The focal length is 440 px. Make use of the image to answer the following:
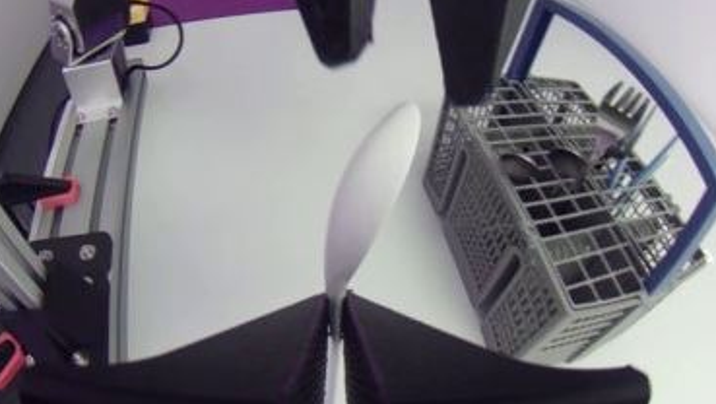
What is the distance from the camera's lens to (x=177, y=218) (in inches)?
15.08

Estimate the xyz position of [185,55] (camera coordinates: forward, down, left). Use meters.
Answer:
(0.561, -0.205, 0.241)

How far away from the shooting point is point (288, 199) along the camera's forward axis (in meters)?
0.410

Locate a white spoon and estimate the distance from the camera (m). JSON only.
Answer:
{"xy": [369, 201], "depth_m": 0.101}

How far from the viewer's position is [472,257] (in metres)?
0.343

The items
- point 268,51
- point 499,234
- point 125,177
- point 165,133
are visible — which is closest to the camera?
point 499,234

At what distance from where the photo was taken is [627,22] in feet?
2.429

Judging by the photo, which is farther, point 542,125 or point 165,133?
point 165,133

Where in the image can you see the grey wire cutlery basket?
(573, 210)

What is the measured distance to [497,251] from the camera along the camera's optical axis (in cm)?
30.3

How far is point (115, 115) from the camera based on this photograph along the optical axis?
0.406 metres

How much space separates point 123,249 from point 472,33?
0.338 metres

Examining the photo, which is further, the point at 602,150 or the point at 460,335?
the point at 460,335

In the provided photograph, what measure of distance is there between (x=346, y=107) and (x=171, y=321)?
1.014 ft

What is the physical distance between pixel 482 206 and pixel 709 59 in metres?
0.646

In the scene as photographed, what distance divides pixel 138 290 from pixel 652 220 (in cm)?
40.8

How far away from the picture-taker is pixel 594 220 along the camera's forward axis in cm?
26.7

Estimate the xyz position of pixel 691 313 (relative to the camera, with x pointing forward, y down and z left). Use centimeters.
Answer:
(35.7, 12.0, -35.3)

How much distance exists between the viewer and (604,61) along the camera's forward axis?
684 mm
